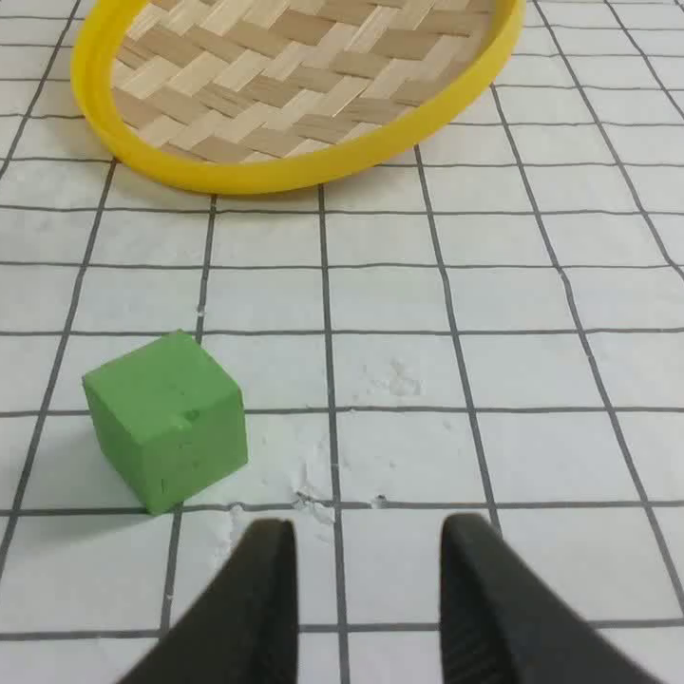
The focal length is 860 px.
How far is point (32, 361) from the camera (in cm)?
30.5
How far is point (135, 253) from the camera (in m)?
0.353
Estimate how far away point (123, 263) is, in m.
0.348
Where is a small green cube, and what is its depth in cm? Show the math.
Position in the image: (163, 397)
Edge pixels: (130, 353), (209, 485)
Apparent size = sqrt((209 - 130)^2 + (485 - 353)^2) = 154 px
Physical size: about 4.6 cm
Distance = focal length * physical size / apparent size = 860 * 4.6 / 154 = 25.7 cm
